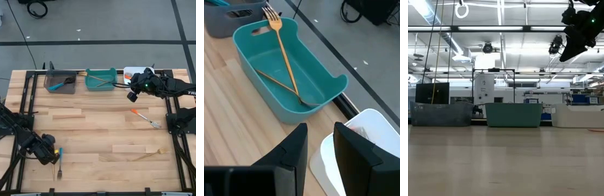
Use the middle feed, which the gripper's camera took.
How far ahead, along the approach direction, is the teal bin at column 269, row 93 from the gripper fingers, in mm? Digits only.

169

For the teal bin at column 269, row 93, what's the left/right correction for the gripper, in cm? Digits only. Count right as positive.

-6.9

